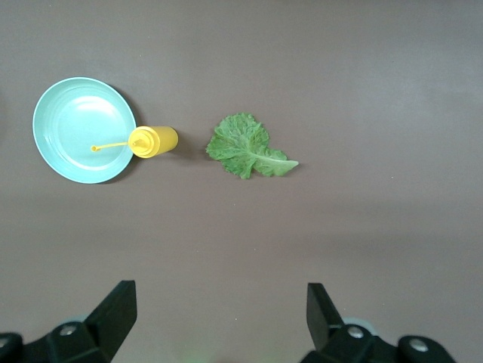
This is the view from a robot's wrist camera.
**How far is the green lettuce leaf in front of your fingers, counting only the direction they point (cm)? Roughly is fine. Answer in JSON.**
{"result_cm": 41}

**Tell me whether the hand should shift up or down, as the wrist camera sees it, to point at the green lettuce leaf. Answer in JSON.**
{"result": "up"}

